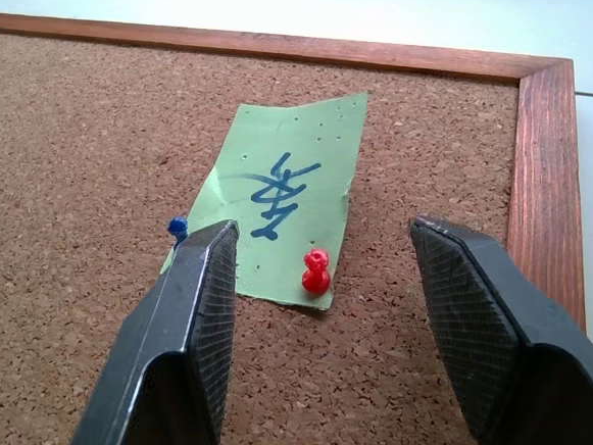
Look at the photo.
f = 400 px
At what distance from the camera does the red pushpin seen at [316, 270] appear in centimeters? Reply in plain English. Answer: The camera is 10.5 cm from the red pushpin seen at [316, 270].
Say which is nearer to the lens: the point at [466, 54] or the green note seen at [286, 200]. Reply in plain English. Answer: The green note seen at [286, 200] is closest.
Compute the depth of the blue pushpin seen at [178, 226] in camera coordinates. Answer in centimeters. Reply in plain English. Answer: Its depth is about 11.2 cm.
between the point at [85, 369] and the point at [195, 33] which is further from camera
Reply in plain English. Answer: The farther one is the point at [195, 33].
Guess how far the point at [73, 138] is from the lens. Answer in centimeters. Reply in plain English. Answer: Around 16.2 cm.
Could you figure out which of the point at [240, 70] and the point at [406, 402] is farther away? Reply in plain English. Answer: The point at [240, 70] is farther.
At what distance from the camera does the point at [113, 360] appear in centimeters? Reply in plain English. Answer: The point at [113, 360] sits about 5.8 cm away.
Q: distance between the blue pushpin seen at [178, 226] and the green note seen at [286, 200] in centimeters? Reply in plain English. Answer: roughly 3.5 cm
